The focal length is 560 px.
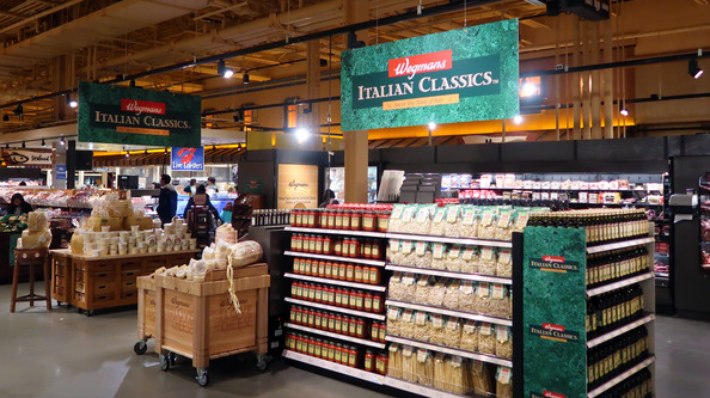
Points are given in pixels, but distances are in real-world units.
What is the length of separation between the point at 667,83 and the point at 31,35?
52.8ft

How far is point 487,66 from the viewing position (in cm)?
471

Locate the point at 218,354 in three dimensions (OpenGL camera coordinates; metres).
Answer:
(-1.30, -1.48, -5.25)

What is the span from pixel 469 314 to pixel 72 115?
54.1 ft

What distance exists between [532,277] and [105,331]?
5.42 meters

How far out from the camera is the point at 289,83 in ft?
64.1

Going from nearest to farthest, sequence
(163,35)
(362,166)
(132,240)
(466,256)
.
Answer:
(466,256), (132,240), (362,166), (163,35)

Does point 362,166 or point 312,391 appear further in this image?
point 362,166

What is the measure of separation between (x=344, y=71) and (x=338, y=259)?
194 cm

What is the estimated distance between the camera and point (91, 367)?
5.47 m

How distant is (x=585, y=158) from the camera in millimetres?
10335

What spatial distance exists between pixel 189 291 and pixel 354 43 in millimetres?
4409

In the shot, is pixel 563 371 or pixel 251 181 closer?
pixel 563 371

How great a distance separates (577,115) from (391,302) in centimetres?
849

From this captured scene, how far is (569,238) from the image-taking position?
3.76 metres

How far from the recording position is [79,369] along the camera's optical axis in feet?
17.7

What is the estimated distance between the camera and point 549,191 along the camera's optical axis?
11157 millimetres

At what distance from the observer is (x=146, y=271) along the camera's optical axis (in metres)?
8.41

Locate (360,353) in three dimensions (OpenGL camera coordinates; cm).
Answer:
(5, -148, -534)

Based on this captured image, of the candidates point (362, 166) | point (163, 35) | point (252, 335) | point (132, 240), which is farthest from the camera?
point (163, 35)

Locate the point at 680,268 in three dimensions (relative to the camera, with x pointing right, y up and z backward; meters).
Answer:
(4.76, -1.02, -8.37)

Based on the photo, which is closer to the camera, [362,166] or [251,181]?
[362,166]

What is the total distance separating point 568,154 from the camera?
10.6m
